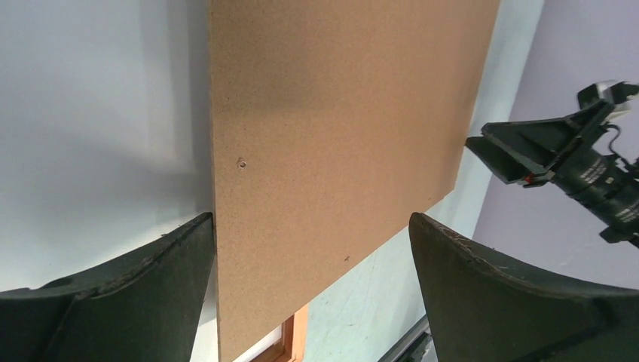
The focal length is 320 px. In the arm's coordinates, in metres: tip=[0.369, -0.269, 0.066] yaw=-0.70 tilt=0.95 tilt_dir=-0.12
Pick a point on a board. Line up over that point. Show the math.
Board: pixel (339, 128)
Where the gripper would land: (263, 197)
Error right in the image ~ 0.068 m
Error up in the image ~ 0.023 m
Image right, in the arm's axes = (cos(yaw), sin(yaw)) = (cos(-0.70), sin(-0.70)) = (0.765, -0.644)
Image up, in the arm's axes = (-sin(yaw), cos(yaw)) = (0.644, 0.765)
Move = error right * image right + error up * image up = 0.068 * (0.765, -0.644) + 0.023 * (0.644, 0.765) = (0.067, -0.026) m
Goal = tip + move = (0.369, -0.269) + (0.067, -0.026) = (0.436, -0.295) m
Distance to move = sqrt(0.067**2 + (-0.026)**2) = 0.072 m
Lined up already (within 0.02 m)? 0.072 >= 0.02, so no
